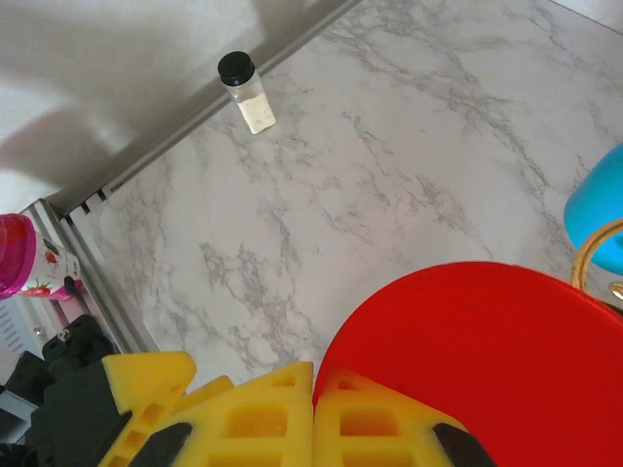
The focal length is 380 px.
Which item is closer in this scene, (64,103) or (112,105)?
(64,103)

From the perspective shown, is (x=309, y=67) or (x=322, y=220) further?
(x=309, y=67)

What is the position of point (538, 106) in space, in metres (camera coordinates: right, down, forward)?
(0.287, -0.164, 0.479)

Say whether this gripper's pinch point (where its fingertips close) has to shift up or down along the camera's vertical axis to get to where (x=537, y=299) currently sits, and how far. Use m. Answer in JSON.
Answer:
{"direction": "up", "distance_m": 0.021}

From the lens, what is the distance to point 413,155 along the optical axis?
485 millimetres

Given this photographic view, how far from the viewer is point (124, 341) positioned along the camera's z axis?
0.47 metres

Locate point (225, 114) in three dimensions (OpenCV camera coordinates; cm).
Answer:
(-12.7, -18.1, 56.6)

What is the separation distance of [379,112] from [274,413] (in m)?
0.50

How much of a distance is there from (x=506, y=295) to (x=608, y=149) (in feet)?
1.54

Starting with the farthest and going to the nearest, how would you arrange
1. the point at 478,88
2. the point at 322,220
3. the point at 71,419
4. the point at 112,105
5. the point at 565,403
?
the point at 112,105
the point at 478,88
the point at 322,220
the point at 71,419
the point at 565,403

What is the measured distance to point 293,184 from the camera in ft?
1.64

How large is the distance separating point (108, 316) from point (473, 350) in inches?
19.25

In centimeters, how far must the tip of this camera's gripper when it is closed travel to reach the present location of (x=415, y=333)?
3.0

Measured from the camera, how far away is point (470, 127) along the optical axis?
0.48 metres

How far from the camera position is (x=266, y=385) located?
7.8 centimetres

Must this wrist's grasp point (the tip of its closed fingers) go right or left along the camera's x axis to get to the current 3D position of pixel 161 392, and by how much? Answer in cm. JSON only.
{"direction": "left", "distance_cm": 7.0}

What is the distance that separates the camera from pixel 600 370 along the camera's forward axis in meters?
0.09

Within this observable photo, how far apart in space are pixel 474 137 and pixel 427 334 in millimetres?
442

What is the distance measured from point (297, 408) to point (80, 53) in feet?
1.80

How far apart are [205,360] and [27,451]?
0.863ft

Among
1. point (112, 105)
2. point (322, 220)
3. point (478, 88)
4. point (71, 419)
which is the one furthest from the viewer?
point (112, 105)

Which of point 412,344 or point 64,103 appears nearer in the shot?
point 412,344

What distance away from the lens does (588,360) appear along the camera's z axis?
9.2 centimetres

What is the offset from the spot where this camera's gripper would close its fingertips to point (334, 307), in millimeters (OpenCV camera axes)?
(25, 44, 338)

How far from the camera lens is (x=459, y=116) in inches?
19.44

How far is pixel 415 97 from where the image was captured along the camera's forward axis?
518 millimetres

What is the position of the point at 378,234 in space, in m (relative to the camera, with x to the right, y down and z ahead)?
(0.079, -0.002, 0.454)
